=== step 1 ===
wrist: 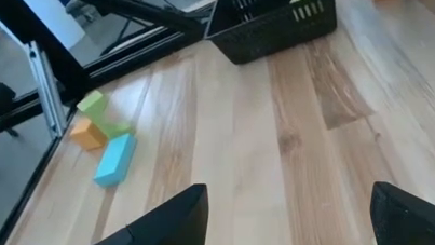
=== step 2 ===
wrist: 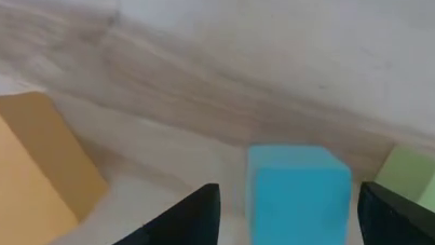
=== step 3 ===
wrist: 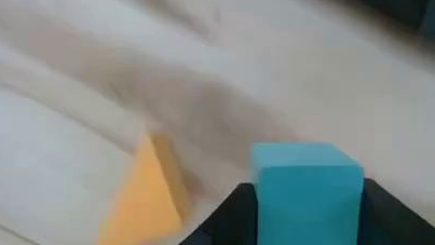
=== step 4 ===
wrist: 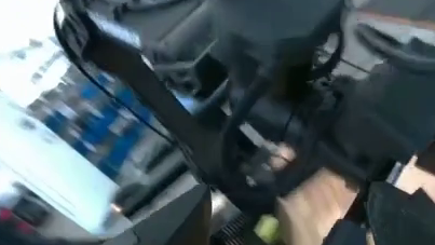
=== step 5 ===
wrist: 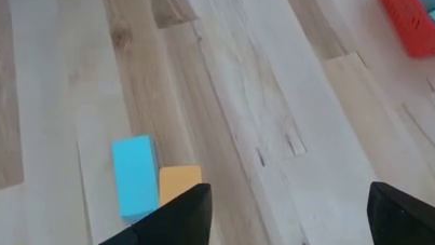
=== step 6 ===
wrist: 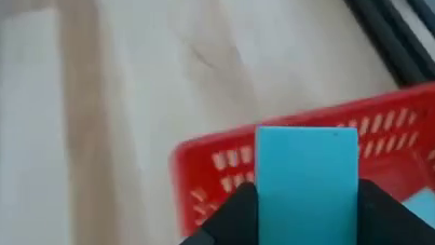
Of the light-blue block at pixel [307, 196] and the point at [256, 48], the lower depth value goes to the light-blue block at pixel [307, 196].
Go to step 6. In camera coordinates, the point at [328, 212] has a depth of 3.3 inches.
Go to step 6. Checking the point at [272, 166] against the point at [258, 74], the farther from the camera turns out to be the point at [258, 74].
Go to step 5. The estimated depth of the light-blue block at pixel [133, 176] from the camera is 10.3 inches.
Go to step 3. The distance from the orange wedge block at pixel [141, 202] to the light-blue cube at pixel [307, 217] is 3.0 inches.
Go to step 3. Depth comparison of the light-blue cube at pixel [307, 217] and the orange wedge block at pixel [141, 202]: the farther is the orange wedge block.
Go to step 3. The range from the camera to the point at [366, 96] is 6.3 inches.
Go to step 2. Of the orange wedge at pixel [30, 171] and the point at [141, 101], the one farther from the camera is the point at [141, 101].
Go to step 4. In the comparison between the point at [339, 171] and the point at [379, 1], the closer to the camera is the point at [339, 171].
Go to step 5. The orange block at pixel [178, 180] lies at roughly 9.5 inches from the camera.
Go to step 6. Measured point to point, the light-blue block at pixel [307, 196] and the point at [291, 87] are 5.8 inches apart.
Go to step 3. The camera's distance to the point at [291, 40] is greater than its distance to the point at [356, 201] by 3.1 inches.
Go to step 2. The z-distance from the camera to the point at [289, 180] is 3.7 inches.
